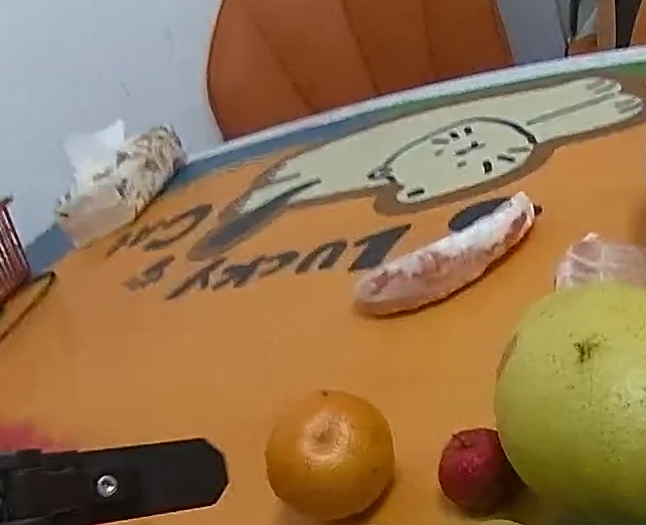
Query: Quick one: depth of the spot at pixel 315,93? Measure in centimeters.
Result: About 121.5 centimeters.
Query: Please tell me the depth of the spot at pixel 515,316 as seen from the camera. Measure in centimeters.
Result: About 29.6 centimeters.
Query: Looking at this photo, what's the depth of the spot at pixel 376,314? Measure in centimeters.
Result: About 35.0 centimeters.
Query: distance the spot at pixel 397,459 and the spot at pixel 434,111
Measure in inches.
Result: About 14.6 inches.
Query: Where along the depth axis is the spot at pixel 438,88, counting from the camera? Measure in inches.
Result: About 24.5 inches.
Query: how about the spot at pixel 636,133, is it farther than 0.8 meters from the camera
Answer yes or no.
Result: No.
